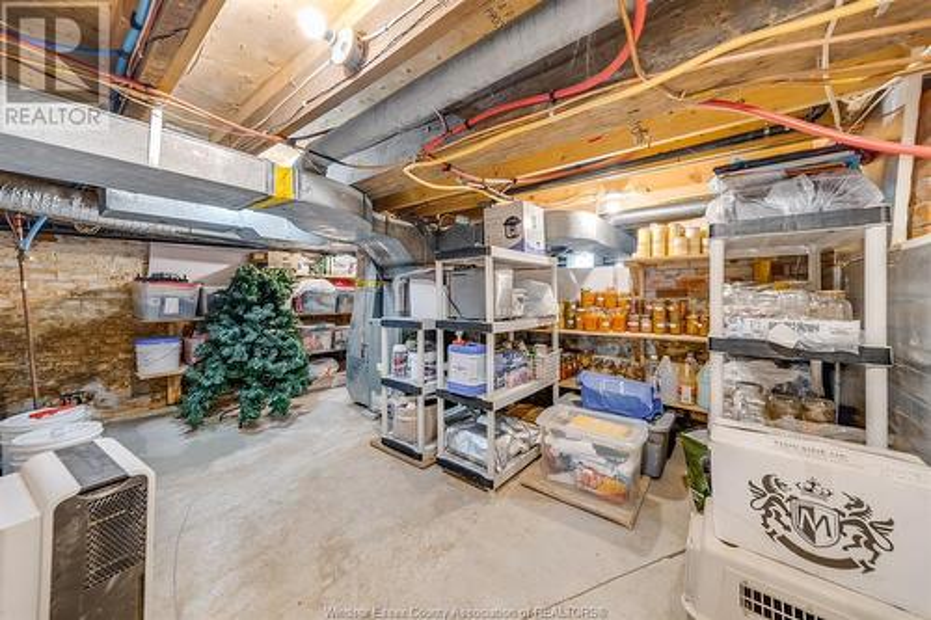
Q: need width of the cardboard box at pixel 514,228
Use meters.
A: 0.27 m
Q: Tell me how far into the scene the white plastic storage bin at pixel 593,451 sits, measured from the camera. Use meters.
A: 1.51 m
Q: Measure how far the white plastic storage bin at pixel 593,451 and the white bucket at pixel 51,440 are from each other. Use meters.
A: 2.00 m
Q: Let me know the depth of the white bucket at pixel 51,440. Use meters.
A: 1.48 m
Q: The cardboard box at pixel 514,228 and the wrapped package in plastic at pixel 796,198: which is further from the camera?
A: the cardboard box
